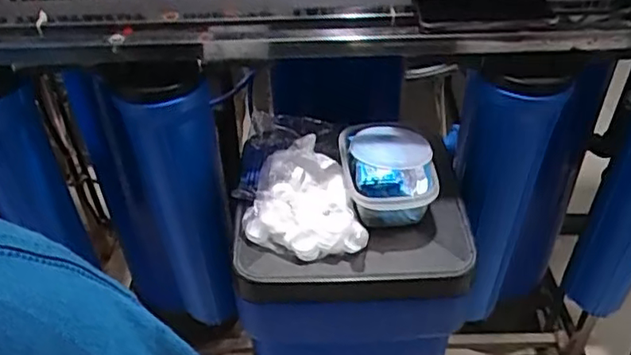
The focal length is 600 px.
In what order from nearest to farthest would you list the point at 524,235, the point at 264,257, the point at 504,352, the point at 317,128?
1. the point at 264,257
2. the point at 317,128
3. the point at 524,235
4. the point at 504,352

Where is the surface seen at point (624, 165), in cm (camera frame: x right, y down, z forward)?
(52.2, -1.9, 102.1)

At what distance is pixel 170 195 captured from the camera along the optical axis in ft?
2.854

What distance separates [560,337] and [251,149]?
96.2 cm

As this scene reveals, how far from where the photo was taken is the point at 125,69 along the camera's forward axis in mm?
783

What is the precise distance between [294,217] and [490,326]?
964mm

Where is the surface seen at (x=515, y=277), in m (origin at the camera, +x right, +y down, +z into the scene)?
(0.501, 0.250, 1.515)

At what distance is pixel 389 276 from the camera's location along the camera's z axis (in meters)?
0.776

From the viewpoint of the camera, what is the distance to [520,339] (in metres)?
1.511

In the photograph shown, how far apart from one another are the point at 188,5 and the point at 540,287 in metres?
1.126

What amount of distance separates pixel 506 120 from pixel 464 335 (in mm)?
725

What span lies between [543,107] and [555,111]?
16 mm

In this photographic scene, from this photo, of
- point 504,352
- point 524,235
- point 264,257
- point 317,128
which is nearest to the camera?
point 264,257

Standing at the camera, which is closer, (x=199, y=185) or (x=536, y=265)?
(x=199, y=185)

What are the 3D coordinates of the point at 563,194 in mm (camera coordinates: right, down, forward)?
(504, 35, 1225)

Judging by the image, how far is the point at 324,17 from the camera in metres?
0.830

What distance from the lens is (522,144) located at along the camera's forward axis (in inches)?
40.49

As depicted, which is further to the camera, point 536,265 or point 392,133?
point 536,265

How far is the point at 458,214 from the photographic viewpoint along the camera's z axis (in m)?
0.835

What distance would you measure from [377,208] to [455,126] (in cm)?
93.5

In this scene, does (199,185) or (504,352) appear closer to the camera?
(199,185)

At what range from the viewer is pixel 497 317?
1.588 m

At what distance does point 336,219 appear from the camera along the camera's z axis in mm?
799
